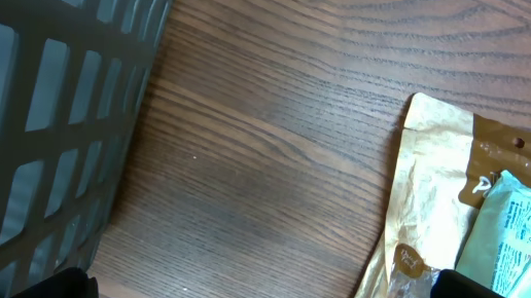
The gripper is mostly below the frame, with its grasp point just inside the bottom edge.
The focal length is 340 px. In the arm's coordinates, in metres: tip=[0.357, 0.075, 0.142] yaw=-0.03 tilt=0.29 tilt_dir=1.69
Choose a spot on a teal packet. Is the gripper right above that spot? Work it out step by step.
Teal packet: at (520, 253)
Spot straight below the gripper: (260, 183)
Error right in the image: about 0.154 m
Error up in the image: about -0.028 m
Image right, in the arm's axes = (cos(yaw), sin(yaw)) = (cos(-0.03), sin(-0.03)) = (1.000, -0.030)
Image up, in the arm's axes = (-sin(yaw), cos(yaw)) = (0.030, 1.000)
Move = error right * image right + error up * image up = 0.154 * (1.000, -0.030) + (-0.028) * (0.030, 1.000) = (0.153, -0.033) m
New position = tip + move = (0.357, 0.075) + (0.153, -0.033) = (0.510, 0.042) m
Distance to move = sqrt(0.153^2 + (-0.033)^2) = 0.157 m
Lined up (within 0.02 m)? 0.157 >= 0.02, so no
